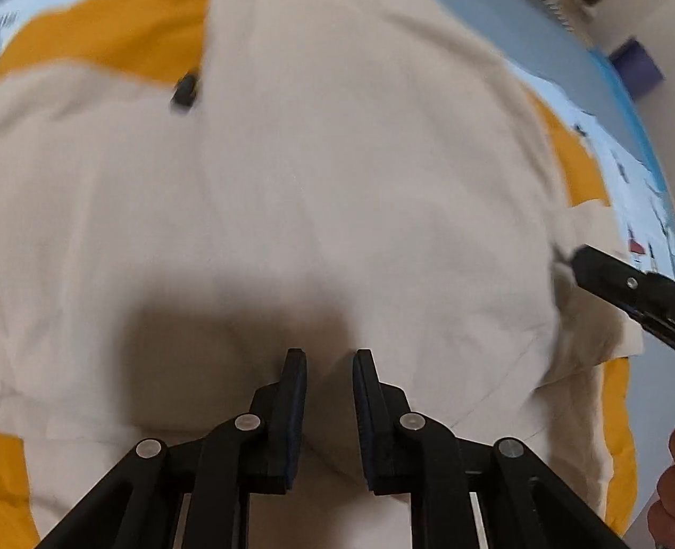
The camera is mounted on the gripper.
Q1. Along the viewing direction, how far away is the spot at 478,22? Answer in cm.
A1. ~33.9 cm.

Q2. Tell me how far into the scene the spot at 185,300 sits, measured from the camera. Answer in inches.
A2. ~5.0 in.

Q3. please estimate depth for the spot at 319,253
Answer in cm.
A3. ~14.9 cm.

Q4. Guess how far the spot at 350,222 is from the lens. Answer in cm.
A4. ~15.7 cm.

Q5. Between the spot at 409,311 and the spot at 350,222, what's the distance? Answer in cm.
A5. ~5.2 cm.

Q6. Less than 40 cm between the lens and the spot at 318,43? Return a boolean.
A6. True

